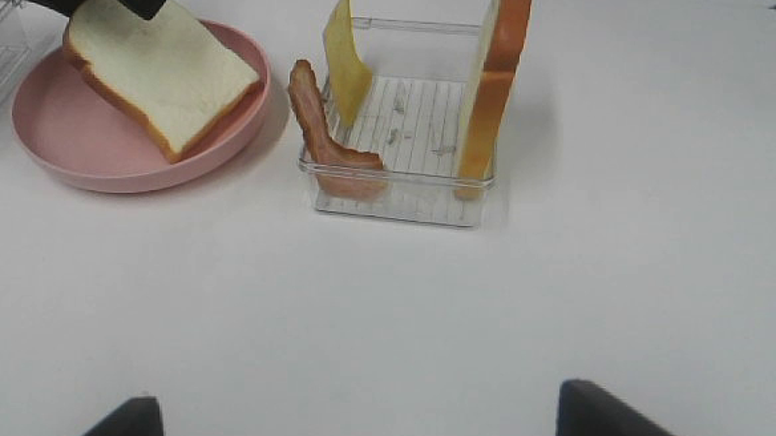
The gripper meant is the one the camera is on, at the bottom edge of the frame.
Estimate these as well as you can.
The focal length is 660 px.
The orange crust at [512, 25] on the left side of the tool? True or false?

False.

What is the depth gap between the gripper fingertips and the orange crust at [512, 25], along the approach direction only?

I'd say 32.2 centimetres.

